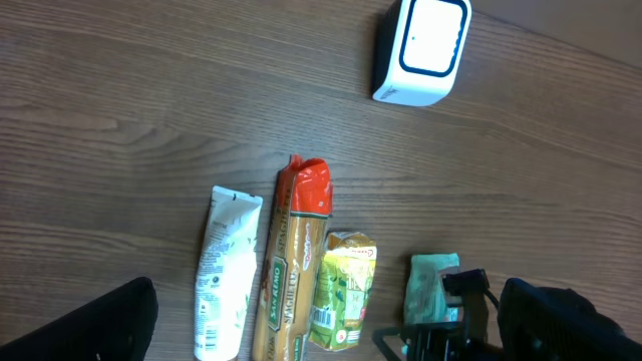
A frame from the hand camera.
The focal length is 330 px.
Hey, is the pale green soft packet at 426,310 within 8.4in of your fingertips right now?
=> No.
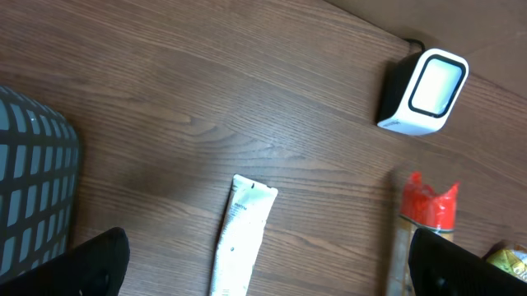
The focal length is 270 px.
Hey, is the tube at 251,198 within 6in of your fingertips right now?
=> No.
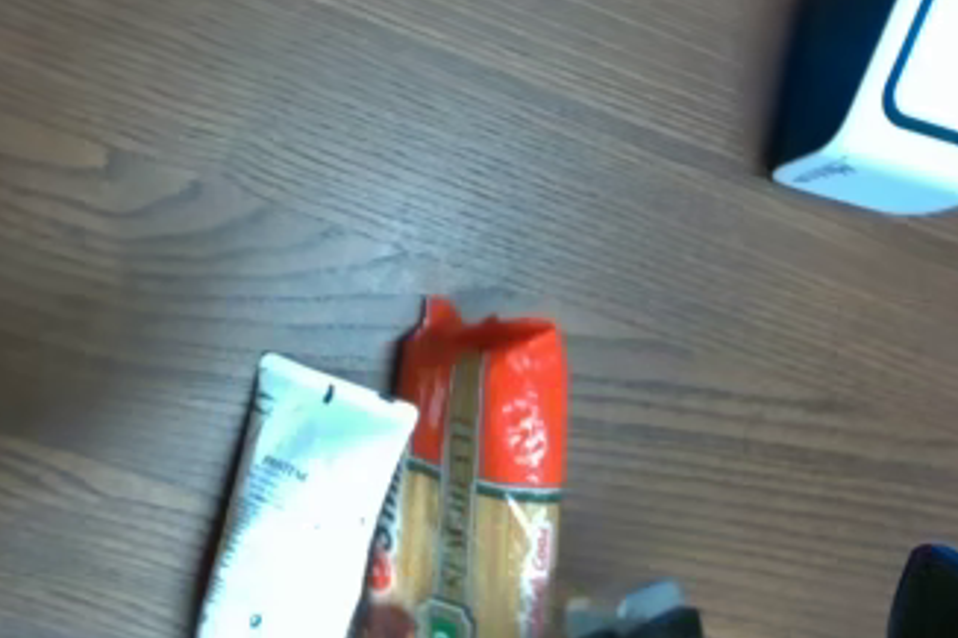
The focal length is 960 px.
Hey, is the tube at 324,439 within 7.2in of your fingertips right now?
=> No.
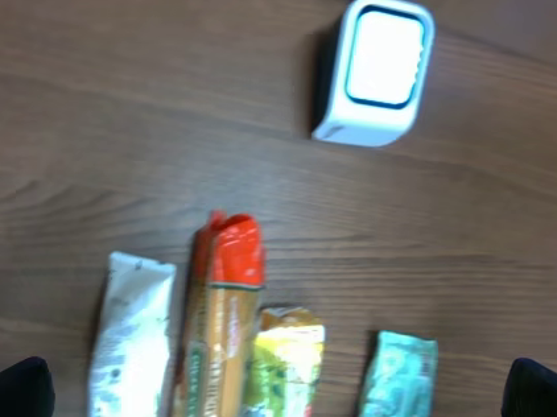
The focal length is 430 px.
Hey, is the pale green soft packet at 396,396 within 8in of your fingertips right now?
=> No.
